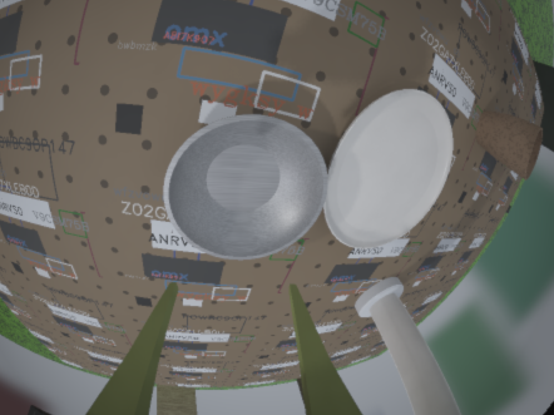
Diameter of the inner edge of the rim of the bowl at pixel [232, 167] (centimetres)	9.9
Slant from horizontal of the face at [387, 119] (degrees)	0
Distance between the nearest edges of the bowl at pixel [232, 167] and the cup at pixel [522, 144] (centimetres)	24.2
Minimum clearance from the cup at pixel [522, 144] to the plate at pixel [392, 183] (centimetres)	7.6
